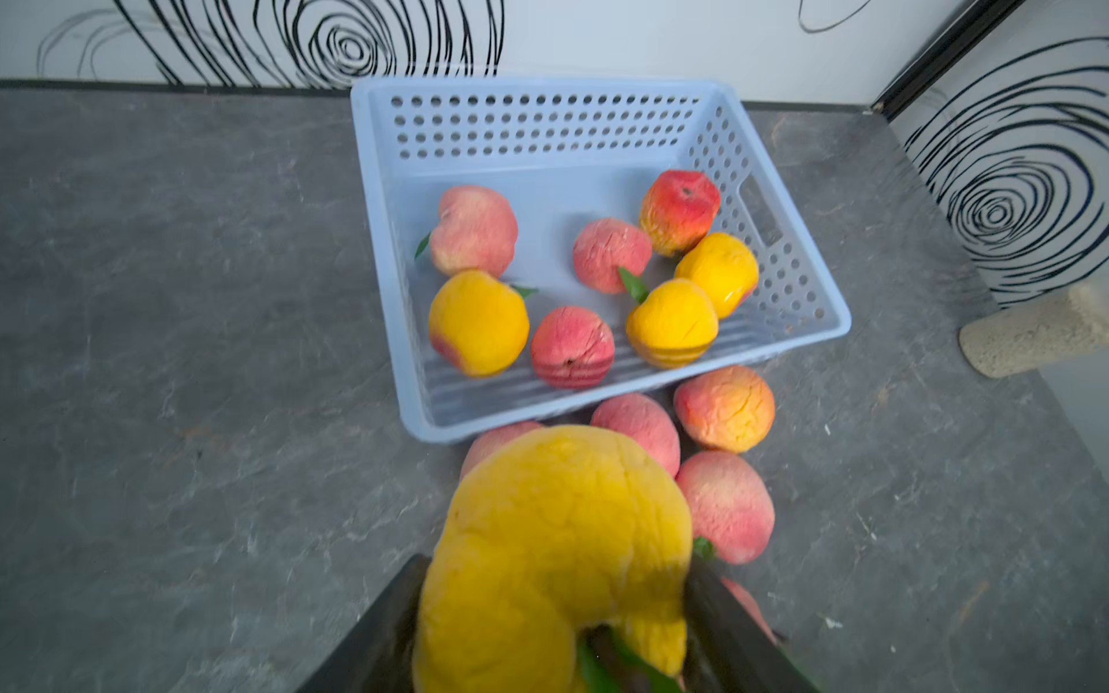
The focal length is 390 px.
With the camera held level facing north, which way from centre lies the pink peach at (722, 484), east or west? East.
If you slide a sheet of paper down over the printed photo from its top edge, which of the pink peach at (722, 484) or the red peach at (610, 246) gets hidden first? The red peach.
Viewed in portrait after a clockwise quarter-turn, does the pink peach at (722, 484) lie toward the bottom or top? Bottom.
